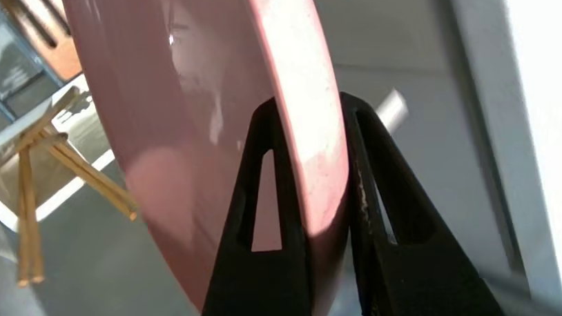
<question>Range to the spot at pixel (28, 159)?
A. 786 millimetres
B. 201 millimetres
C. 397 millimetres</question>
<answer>C</answer>
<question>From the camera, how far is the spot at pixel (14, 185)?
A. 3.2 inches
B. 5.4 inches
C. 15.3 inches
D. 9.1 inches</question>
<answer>C</answer>
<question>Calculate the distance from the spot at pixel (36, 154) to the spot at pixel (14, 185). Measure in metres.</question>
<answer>0.031 metres</answer>
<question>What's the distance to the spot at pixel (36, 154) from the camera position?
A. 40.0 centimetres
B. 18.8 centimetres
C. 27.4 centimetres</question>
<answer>A</answer>
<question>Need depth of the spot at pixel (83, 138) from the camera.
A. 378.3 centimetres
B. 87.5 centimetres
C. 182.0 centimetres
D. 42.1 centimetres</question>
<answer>D</answer>
